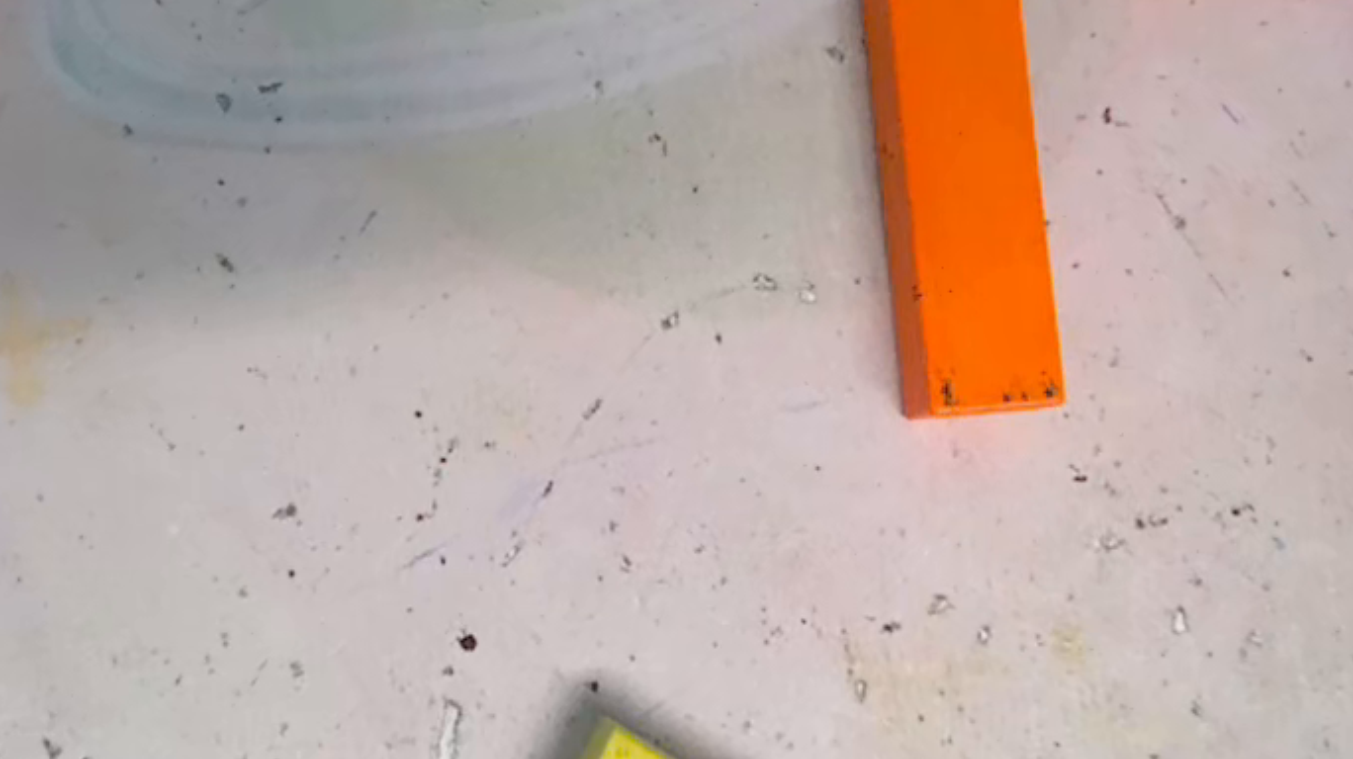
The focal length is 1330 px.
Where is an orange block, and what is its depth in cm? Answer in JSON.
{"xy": [976, 323], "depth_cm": 25.8}
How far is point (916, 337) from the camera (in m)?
0.26
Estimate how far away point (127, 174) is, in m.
0.25
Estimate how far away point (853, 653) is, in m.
0.26
